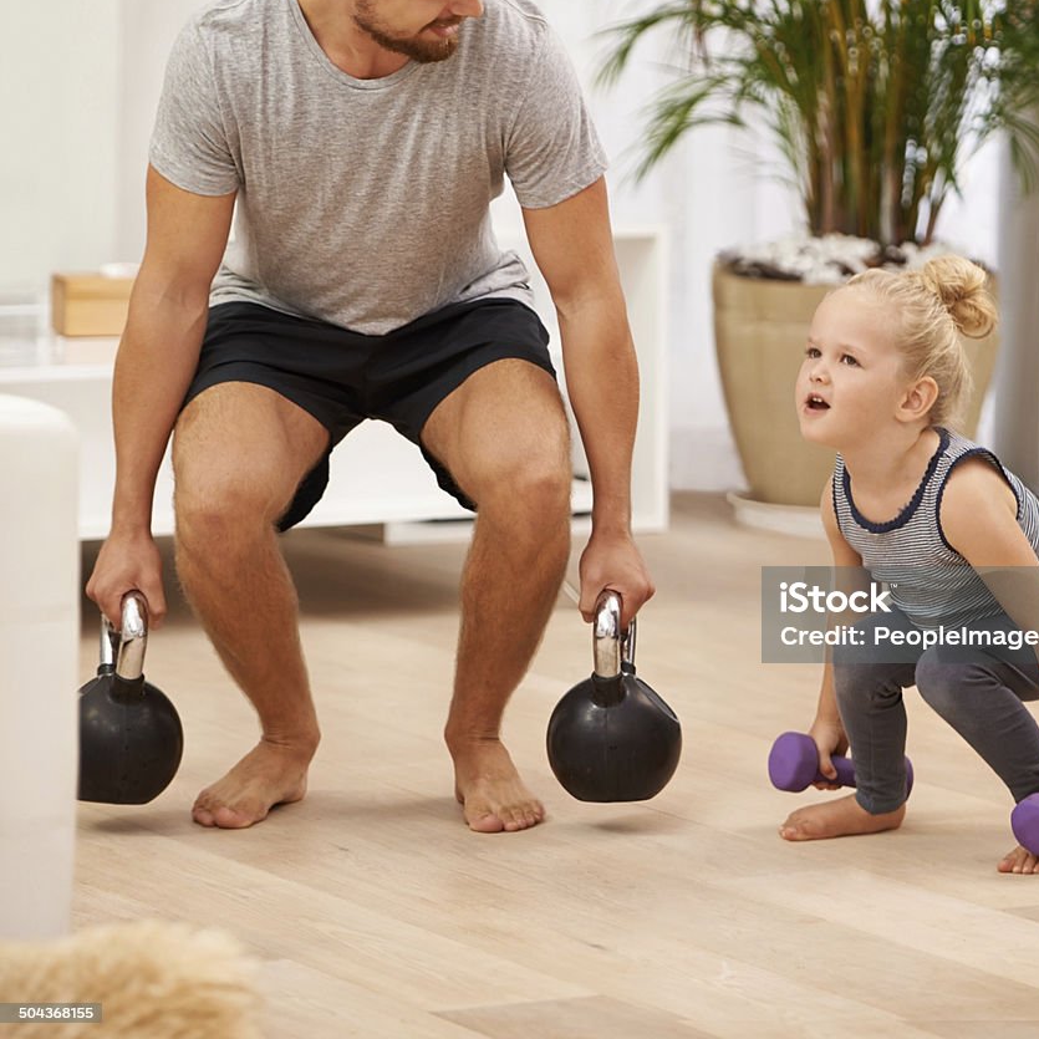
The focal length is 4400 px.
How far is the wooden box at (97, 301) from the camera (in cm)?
625.8
